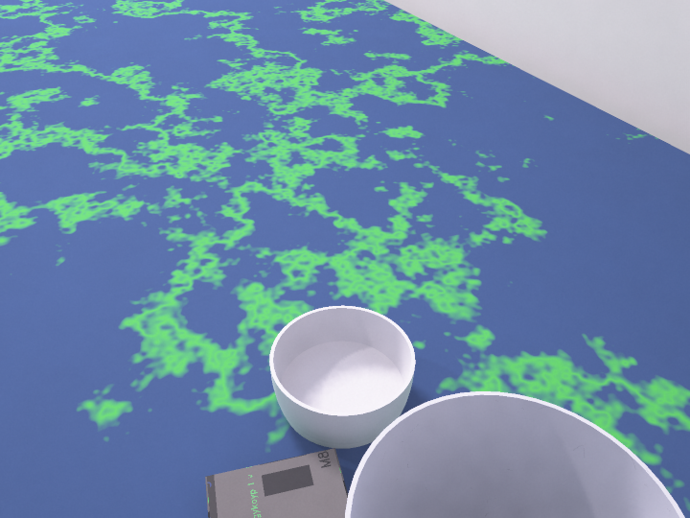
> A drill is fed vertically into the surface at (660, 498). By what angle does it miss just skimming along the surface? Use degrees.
1
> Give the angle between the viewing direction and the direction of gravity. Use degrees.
52
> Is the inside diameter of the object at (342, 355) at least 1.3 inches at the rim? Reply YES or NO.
YES.
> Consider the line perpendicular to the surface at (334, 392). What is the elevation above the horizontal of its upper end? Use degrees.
90
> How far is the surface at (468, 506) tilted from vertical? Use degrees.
2
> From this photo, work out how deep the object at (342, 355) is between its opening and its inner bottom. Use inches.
1.0
